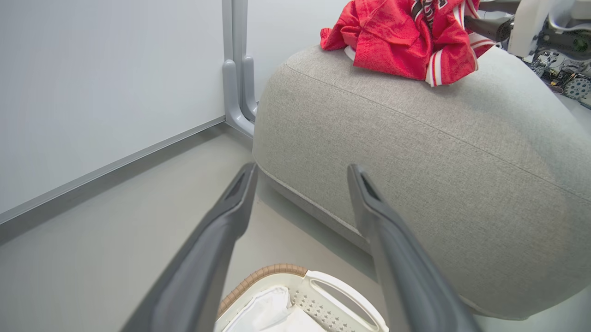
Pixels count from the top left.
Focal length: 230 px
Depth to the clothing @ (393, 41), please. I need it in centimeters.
around 32.8 cm
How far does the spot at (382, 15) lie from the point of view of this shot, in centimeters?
around 32.2 cm
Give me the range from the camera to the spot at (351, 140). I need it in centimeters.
around 34.9 cm
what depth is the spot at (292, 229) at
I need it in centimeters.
around 49.6 cm
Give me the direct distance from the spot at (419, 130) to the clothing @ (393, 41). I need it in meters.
around 0.139 m
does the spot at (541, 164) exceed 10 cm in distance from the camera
yes
